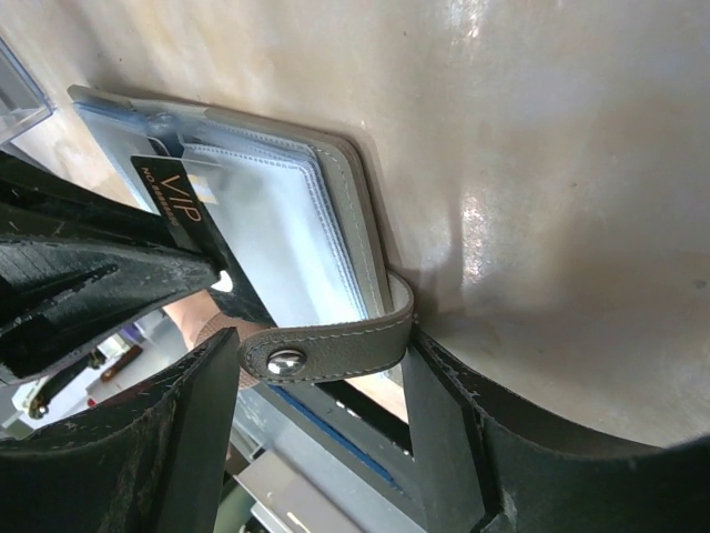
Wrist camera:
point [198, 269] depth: 171 millimeters
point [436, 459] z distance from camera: 104 millimeters
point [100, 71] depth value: 180 millimeters
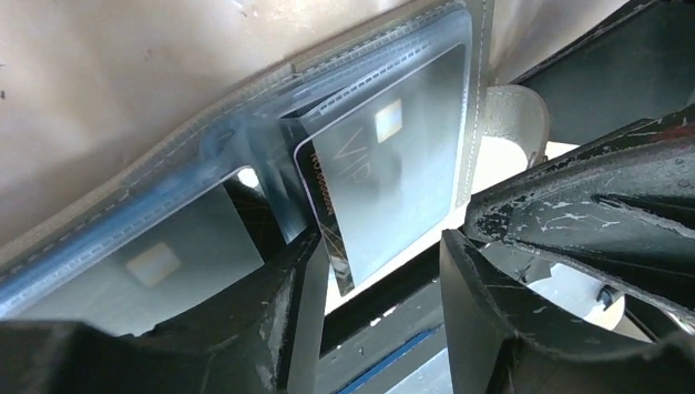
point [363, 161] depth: 133 millimeters
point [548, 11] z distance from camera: 146 millimeters
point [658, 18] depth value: 126 millimeters
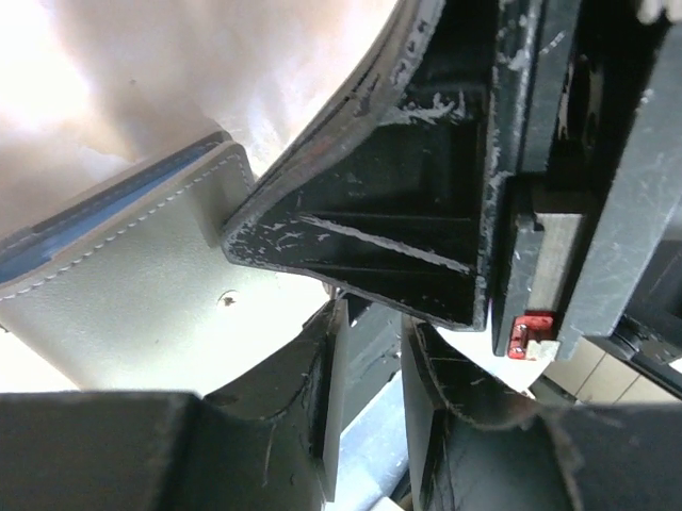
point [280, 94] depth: 151 millimeters
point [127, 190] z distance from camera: 127 millimeters
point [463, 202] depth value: 106 millimeters
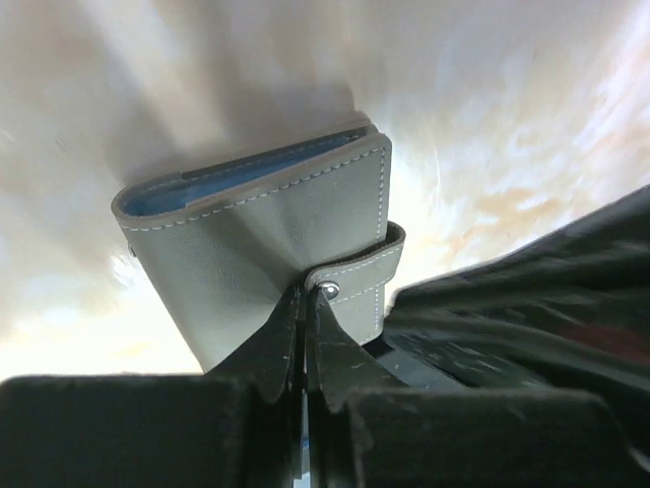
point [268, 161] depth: 122 millimeters
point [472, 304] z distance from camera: 84 millimeters
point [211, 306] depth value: 138 millimeters
